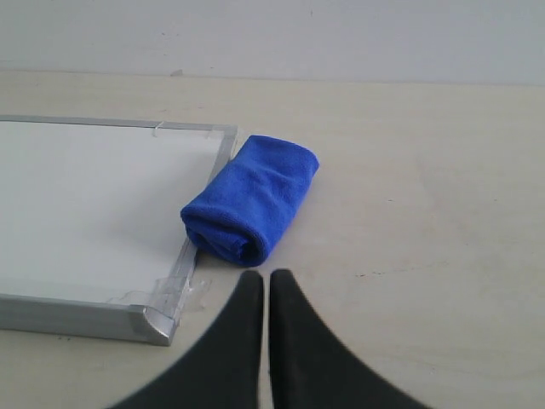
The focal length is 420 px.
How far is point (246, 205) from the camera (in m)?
0.343
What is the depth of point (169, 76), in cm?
68.7
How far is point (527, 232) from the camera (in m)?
0.380
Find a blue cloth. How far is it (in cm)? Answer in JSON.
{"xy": [237, 221], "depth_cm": 32.1}
